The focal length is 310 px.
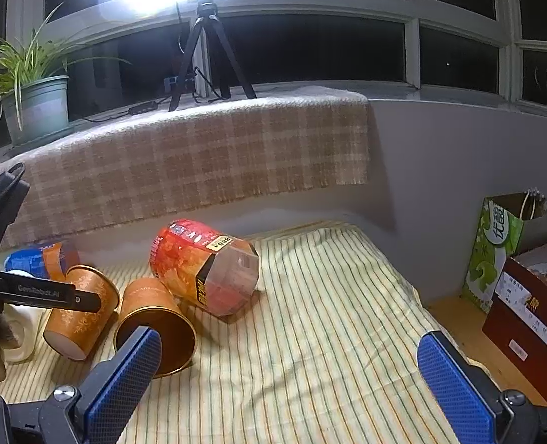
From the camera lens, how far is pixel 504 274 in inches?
17.05

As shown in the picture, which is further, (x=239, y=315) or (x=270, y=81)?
(x=270, y=81)

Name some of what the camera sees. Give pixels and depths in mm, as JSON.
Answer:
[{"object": "plaid-covered ledge", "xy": [186, 162], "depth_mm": 386}]

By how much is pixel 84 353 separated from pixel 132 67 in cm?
107.4

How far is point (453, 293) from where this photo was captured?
634mm

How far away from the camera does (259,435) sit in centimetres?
18.1

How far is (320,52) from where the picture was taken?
107.0 cm

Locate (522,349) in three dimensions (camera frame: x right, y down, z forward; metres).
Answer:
(0.460, 0.232, 0.394)

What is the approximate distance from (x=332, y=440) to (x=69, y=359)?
0.268 m

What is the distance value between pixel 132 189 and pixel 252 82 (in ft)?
2.765

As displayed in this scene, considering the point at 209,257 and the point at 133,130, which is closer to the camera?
the point at 209,257

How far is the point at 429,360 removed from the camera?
0.091m

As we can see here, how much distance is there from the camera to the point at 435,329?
0.253 metres

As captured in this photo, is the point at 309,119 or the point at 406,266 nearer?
the point at 309,119

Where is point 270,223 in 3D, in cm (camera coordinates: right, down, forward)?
(-0.4, 0.2, 45.3)

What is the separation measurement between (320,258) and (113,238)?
0.293 meters

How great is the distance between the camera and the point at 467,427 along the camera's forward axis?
5.9 cm

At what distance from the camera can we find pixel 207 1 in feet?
1.242
